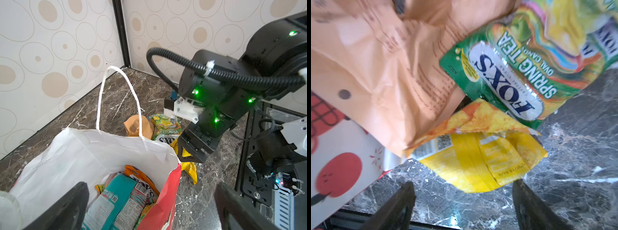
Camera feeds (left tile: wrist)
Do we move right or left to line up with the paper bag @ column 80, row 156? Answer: I'd say left.
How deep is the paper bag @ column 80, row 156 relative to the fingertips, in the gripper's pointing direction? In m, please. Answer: 0.149 m more.
